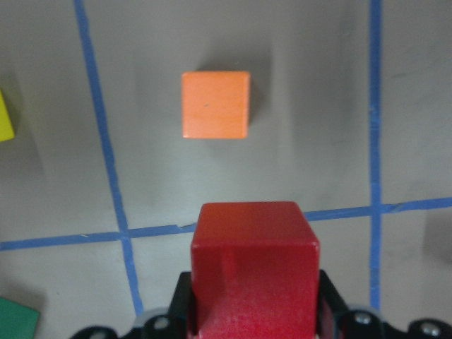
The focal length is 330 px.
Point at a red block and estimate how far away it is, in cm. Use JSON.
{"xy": [255, 250], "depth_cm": 13.2}
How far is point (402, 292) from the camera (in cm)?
32.9
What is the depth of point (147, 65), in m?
0.285
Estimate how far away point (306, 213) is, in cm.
31.3
